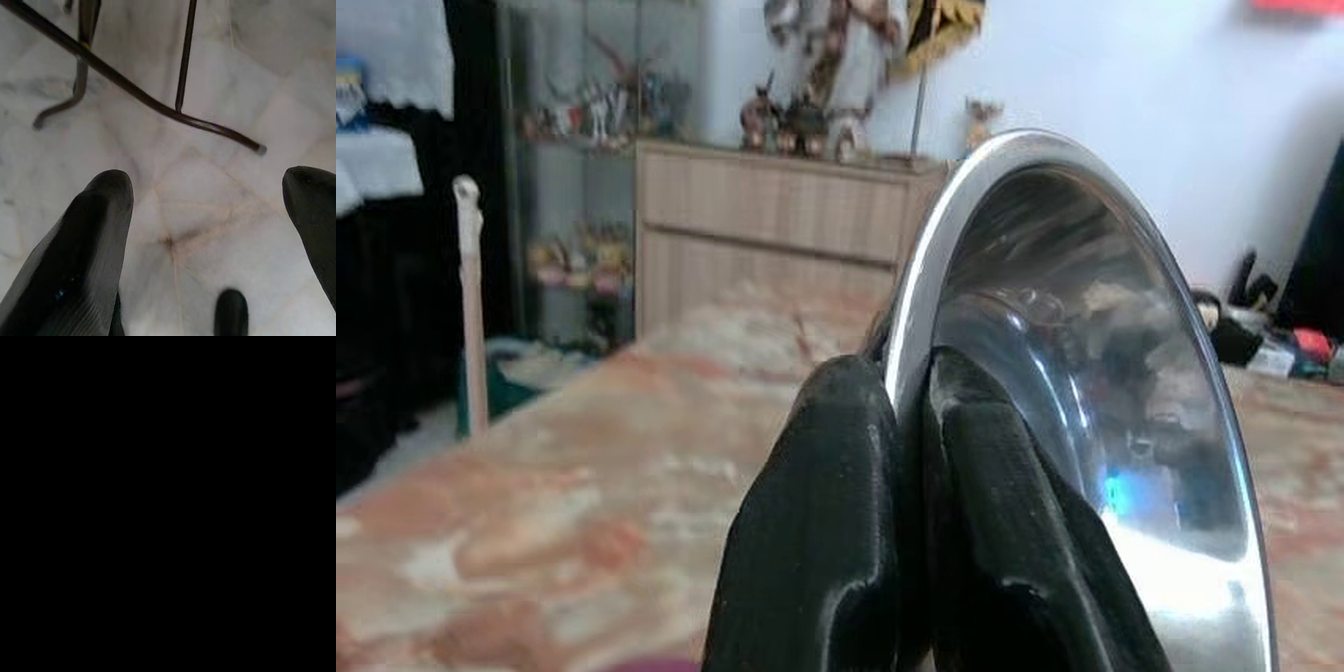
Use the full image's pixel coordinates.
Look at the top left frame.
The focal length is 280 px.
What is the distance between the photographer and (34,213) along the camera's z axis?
0.779 metres

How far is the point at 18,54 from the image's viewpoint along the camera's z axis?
92.1 cm

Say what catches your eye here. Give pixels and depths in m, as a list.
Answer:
- pale floor (291, 84): 0.773 m

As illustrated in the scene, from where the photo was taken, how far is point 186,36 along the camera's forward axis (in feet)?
2.283

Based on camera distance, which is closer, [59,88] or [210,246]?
[210,246]

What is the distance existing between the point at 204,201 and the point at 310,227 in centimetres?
59.7

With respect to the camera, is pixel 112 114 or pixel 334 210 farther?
pixel 112 114

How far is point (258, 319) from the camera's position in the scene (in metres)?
0.588

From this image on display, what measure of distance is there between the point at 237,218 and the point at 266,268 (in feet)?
0.404

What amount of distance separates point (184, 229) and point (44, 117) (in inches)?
18.94

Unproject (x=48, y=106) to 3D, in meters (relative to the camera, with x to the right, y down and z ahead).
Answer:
(-0.359, -0.186, 0.863)

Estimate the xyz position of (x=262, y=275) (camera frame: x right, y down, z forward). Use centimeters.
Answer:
(20.5, 23.4, 60.8)

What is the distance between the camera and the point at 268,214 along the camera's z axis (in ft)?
2.092

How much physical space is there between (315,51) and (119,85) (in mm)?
631

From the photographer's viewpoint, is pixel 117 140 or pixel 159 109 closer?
pixel 159 109

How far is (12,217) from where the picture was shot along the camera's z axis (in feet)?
2.596

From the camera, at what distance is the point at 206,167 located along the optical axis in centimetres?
69.5

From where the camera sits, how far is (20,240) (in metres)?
0.761
